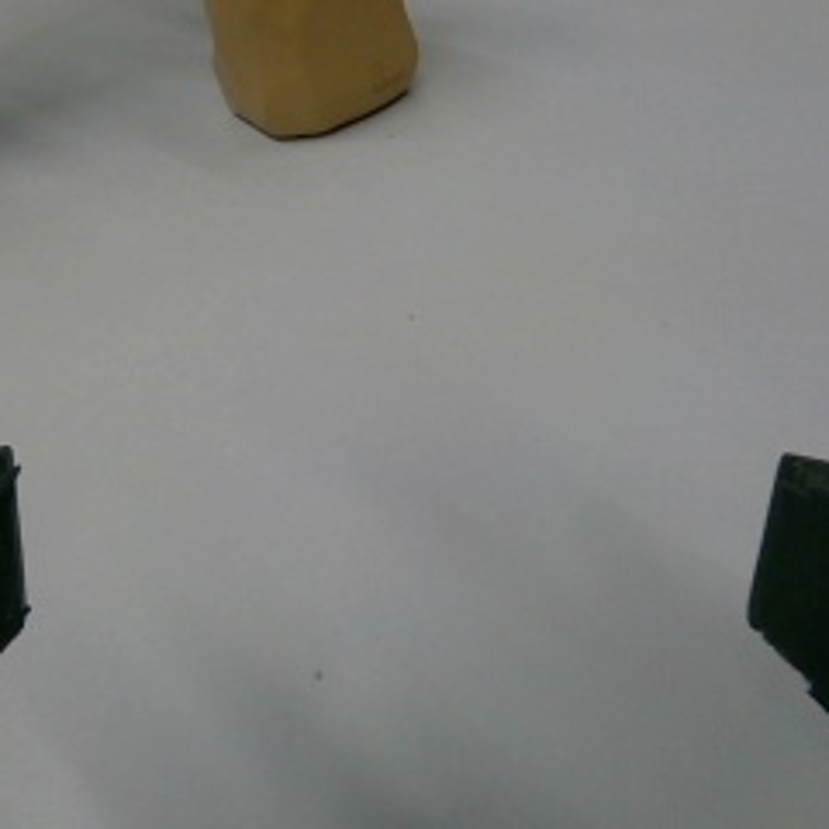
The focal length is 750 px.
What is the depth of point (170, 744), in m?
0.150
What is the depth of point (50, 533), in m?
0.192
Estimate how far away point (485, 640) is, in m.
0.152
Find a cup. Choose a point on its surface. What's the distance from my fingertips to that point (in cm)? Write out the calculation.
Where the fingertips would meet: at (369, 458), depth: about 11.2 cm
Cup: at (312, 63), depth: about 28.5 cm
Forward = object depth - fingertip depth = 28.5 - 11.2 = 17.3 cm
Right of the fingertips: about -0.8 cm
Down from the fingertips: about -14.0 cm
Straight-line distance = sqrt(forward^2 + right^2 + down^2) = sqrt(17.3^2 + (-0.8)^2 + (-14.0)^2) = 22.3 cm
